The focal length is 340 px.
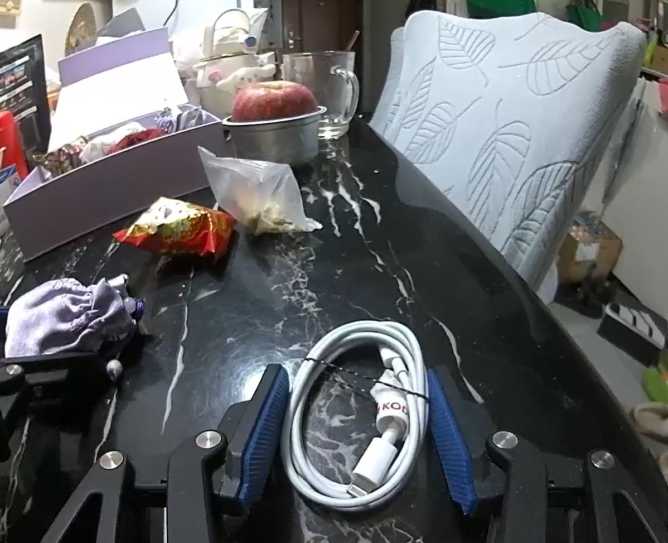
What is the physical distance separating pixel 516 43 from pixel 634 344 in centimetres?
117.5

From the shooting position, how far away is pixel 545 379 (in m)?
0.122

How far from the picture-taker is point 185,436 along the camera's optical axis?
0.363ft

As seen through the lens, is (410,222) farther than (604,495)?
Yes

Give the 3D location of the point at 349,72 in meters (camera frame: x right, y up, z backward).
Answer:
(0.014, 0.221, -0.337)

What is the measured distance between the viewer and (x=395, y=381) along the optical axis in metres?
0.117

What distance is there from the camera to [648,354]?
32.82 inches

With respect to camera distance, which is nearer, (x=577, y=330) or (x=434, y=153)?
(x=434, y=153)

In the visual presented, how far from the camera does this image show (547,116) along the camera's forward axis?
266 mm

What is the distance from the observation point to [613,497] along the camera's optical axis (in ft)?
0.143

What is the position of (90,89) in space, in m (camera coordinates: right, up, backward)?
(-0.422, 0.312, -0.417)

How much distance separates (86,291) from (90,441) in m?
0.066

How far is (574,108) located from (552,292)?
1196 mm

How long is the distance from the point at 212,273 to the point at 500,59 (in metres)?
0.427

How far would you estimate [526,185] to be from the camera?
0.290m

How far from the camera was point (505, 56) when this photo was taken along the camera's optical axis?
13.45 inches

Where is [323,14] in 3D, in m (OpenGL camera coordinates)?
(-0.173, 2.848, -3.032)

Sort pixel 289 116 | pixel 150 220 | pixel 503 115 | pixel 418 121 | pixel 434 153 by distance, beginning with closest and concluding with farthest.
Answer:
pixel 150 220, pixel 289 116, pixel 503 115, pixel 434 153, pixel 418 121

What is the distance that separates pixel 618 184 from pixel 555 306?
0.632 meters

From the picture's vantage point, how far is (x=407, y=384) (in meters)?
0.113

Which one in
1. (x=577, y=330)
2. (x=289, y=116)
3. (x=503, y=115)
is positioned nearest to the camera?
(x=289, y=116)

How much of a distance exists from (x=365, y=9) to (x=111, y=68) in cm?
367.0
